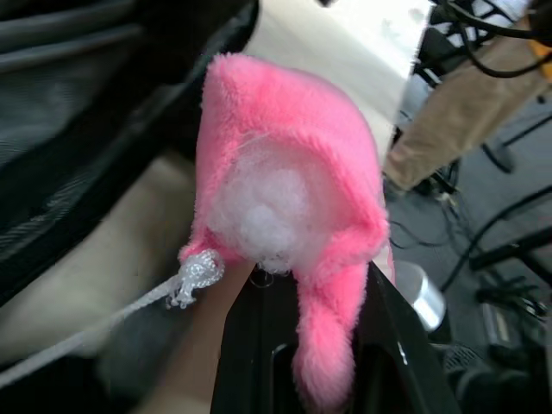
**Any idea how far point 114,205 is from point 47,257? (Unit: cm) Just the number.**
2.7

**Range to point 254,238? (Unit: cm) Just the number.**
6.8

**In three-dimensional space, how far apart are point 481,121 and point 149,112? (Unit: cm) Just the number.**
106.4

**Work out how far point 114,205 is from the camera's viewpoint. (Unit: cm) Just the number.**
11.7

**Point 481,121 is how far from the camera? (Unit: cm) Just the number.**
96.1

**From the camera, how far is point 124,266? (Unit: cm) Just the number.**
10.9

